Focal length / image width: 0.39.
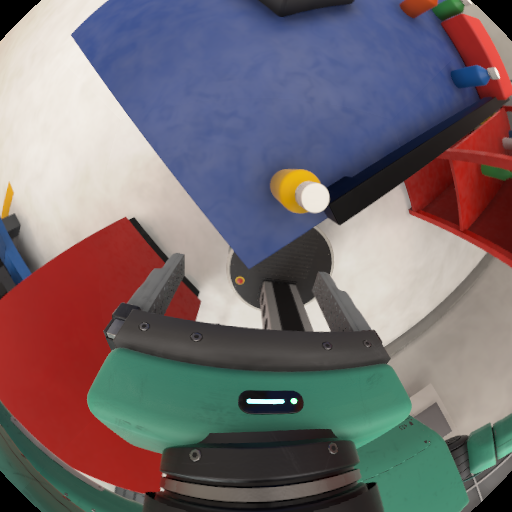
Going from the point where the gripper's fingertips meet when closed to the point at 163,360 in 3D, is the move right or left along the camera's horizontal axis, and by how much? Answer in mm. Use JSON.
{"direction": "left", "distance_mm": 26}

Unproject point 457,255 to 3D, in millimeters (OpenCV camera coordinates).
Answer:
(2176, -5, 1394)

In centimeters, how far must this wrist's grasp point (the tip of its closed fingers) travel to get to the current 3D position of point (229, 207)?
13.0

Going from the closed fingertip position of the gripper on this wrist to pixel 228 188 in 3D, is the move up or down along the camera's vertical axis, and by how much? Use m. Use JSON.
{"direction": "up", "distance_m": 0.103}

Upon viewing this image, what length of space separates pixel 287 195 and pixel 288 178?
0.016 meters

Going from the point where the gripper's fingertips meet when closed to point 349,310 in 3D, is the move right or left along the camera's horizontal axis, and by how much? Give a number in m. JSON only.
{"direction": "right", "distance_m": 0.064}

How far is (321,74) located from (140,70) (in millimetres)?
257

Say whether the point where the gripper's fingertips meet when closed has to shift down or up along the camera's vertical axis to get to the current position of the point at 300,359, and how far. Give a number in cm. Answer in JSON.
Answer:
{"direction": "down", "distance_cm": 2.2}

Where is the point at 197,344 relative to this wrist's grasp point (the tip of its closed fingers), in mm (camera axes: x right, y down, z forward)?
(-17, 16, -101)

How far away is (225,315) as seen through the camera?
1477mm

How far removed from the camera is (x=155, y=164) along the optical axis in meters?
1.006

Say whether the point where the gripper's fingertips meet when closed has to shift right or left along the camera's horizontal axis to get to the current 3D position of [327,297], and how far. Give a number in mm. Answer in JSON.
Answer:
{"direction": "right", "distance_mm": 57}

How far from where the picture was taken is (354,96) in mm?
198

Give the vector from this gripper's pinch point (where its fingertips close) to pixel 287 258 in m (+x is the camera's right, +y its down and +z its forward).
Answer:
(0.161, -0.002, 0.836)

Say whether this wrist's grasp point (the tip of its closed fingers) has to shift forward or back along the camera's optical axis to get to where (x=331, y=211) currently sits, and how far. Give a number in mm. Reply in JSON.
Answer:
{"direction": "forward", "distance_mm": 48}

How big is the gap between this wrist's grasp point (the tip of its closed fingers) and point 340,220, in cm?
12.5

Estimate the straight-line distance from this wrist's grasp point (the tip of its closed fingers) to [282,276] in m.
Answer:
0.894

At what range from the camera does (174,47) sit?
15.5 cm

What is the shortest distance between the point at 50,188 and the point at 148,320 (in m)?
1.934

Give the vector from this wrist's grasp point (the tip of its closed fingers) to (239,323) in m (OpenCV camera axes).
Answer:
(-0.126, 0.515, 1.352)
